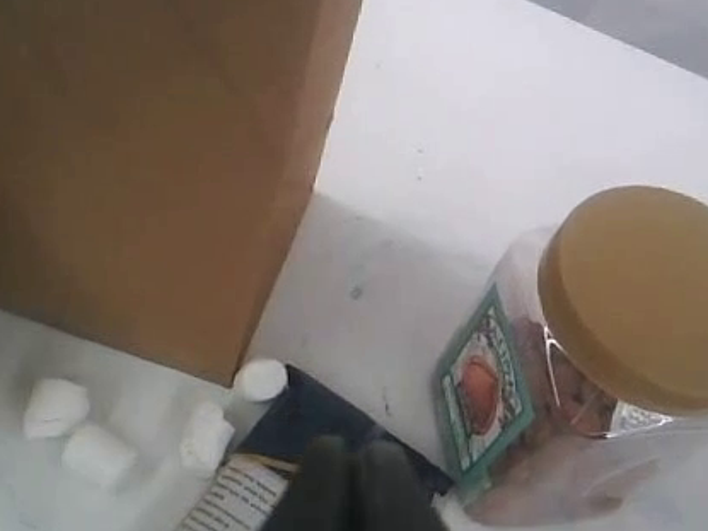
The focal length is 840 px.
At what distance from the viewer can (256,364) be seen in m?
0.411

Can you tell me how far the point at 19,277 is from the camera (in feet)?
1.263

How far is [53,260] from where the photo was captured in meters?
0.362

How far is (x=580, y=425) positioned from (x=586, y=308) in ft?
0.151

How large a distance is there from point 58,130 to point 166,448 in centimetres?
17.9

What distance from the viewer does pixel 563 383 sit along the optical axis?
12.19 inches

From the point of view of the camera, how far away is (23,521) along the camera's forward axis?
37.7 centimetres

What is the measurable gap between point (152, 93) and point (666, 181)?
0.412 meters

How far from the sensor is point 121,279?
36.0cm

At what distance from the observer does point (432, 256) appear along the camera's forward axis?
0.500 meters

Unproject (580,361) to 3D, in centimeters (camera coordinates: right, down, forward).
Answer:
(8.1, 3.4, 29.9)

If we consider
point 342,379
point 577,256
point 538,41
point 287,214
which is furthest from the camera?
point 538,41

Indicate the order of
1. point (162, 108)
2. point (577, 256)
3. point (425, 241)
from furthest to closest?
point (425, 241), point (577, 256), point (162, 108)

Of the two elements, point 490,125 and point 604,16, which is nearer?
point 490,125

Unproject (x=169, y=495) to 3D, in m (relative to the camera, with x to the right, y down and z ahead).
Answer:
(-0.086, 0.108, 0.394)

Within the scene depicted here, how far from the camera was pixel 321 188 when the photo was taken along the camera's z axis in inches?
20.23

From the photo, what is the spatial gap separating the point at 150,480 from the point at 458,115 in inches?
12.42

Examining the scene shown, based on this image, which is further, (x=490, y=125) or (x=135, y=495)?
(x=490, y=125)

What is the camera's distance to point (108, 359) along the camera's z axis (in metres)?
0.425

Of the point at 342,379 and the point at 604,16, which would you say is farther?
the point at 604,16

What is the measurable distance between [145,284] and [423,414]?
16.6cm

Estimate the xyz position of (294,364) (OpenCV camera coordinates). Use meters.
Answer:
(-0.032, 0.052, 0.443)

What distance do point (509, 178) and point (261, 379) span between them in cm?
23.0
